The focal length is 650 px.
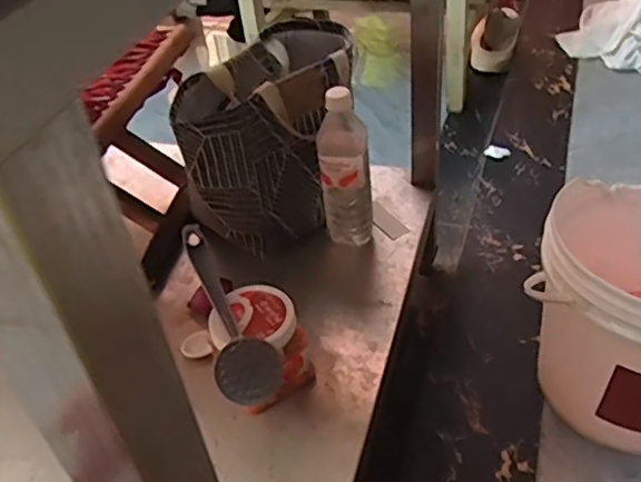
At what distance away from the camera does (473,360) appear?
0.928m

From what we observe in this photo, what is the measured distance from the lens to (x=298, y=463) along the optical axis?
66.4 cm

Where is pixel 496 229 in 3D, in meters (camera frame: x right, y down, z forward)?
(0.314, -0.020, 1.156)

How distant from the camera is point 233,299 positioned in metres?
0.722

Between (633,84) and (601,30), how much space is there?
0.199 m

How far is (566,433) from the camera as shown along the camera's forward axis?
2.710 ft

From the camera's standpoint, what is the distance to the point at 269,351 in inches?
25.98

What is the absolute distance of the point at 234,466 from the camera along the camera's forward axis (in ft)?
2.195

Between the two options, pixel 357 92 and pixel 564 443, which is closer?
pixel 564 443

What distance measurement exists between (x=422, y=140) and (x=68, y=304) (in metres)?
0.837

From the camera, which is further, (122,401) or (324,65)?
(324,65)

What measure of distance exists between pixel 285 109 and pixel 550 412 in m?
0.519

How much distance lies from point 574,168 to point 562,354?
63.1 centimetres

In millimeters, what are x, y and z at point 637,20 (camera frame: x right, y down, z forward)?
(807, -562, 1640)

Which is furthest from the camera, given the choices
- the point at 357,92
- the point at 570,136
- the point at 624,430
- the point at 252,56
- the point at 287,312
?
the point at 357,92

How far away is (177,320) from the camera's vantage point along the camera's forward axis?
84.5cm

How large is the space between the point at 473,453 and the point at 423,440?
0.211ft

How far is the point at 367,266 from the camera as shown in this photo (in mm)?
894

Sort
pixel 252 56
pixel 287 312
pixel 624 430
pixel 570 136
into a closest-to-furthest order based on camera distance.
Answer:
pixel 287 312 < pixel 624 430 < pixel 252 56 < pixel 570 136

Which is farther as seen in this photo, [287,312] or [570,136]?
[570,136]

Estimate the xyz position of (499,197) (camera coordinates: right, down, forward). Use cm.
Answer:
(33.7, -8.2, 122.4)

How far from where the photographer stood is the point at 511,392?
883 mm

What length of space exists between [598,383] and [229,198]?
495 mm
